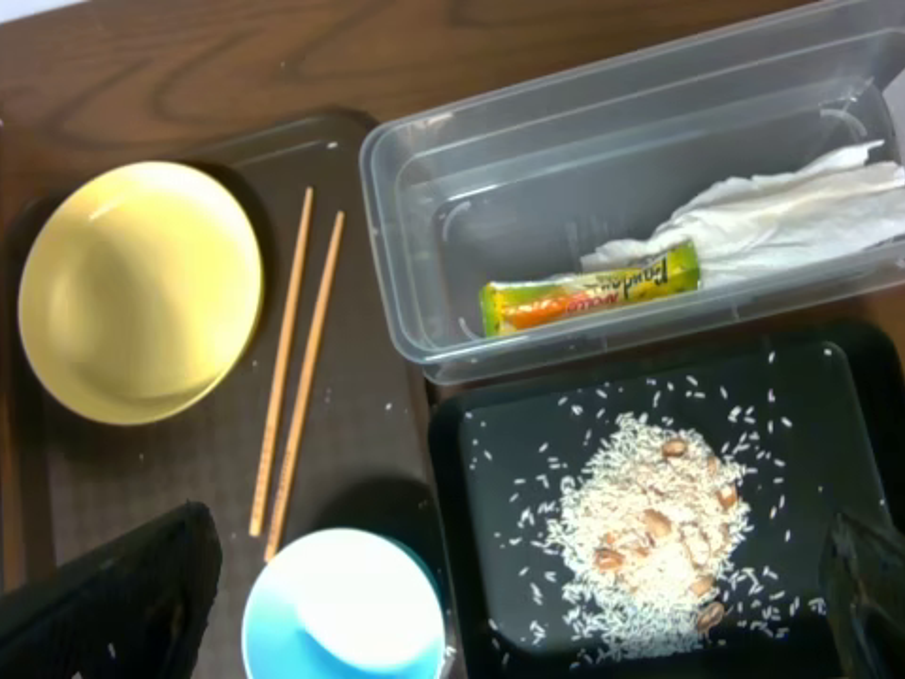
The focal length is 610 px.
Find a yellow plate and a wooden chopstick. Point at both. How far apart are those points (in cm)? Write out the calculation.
Yellow plate: at (142, 276), depth ≈ 44.3 cm
Wooden chopstick: at (334, 244), depth ≈ 42.4 cm
Gap across the image ≈ 14.8 cm
Depth gap = 44.3 − 42.4 = 1.9 cm
Total distance = √(gap across the image² + depth gap²) = √(14.8² + 1.9²) = 14.9 cm
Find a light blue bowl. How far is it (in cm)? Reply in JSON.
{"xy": [342, 612], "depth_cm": 38.1}
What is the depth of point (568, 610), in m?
0.37
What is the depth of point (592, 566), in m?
0.37
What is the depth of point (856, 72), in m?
0.36
